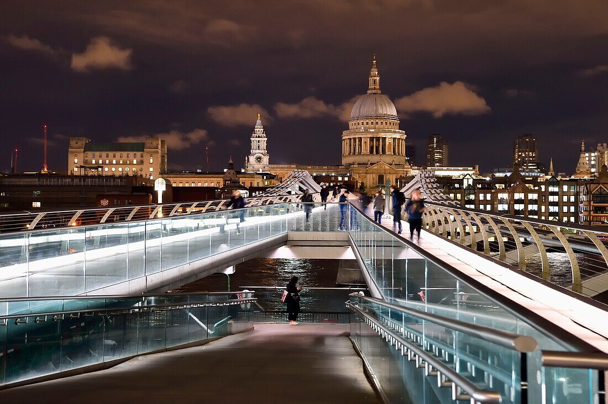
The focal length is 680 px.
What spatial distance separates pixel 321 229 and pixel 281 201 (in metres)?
17.0

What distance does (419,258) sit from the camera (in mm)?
6109

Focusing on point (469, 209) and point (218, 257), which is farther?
point (218, 257)

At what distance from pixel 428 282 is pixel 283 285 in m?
50.3

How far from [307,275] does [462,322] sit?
59520 mm

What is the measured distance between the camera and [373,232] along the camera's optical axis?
41.7ft

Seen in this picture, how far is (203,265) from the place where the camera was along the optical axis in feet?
54.3

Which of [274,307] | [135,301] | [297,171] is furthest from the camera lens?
[297,171]

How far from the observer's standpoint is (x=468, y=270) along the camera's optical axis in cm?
942

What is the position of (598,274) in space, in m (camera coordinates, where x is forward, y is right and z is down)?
(9.73, 4.24, 1.05)

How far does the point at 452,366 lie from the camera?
3816 millimetres

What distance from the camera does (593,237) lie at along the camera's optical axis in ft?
22.9

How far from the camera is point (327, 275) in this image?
63.7 metres

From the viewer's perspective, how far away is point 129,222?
1242 cm

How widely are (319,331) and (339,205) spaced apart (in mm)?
10503

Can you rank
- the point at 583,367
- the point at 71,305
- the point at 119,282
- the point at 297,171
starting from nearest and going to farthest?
the point at 583,367
the point at 71,305
the point at 119,282
the point at 297,171

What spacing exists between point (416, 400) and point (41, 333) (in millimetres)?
5147

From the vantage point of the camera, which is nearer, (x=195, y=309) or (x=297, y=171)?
(x=195, y=309)

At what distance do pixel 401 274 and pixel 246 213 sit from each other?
12.9m

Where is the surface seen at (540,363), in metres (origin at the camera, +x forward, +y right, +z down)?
(2.40, 0.84, 0.58)

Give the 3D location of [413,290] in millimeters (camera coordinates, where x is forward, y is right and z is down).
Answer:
(6523, 1053, 856)

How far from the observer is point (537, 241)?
28.2ft

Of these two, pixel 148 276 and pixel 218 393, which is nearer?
pixel 218 393
